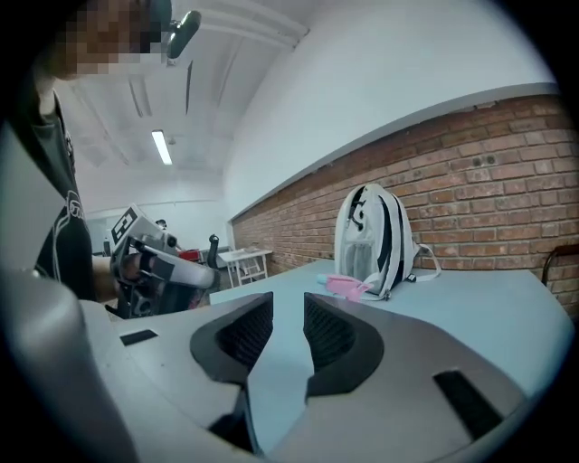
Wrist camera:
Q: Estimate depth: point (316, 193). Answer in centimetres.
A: 103.7 centimetres.
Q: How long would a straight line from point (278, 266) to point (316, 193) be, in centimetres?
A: They're about 107.9 centimetres apart.
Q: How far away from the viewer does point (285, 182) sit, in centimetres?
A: It's roughly 116.3 centimetres from the lens.
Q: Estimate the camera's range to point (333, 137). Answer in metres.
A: 0.679 metres, roughly.
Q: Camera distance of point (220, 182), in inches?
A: Approximately 146.5 inches.
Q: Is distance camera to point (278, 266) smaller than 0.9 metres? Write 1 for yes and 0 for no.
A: 0
